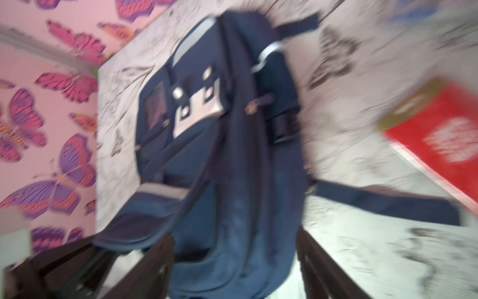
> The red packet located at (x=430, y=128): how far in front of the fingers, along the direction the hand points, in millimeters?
113 mm
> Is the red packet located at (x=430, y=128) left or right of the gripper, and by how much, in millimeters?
right 223 mm
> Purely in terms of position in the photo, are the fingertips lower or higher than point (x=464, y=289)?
higher
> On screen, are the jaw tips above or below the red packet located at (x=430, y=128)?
below
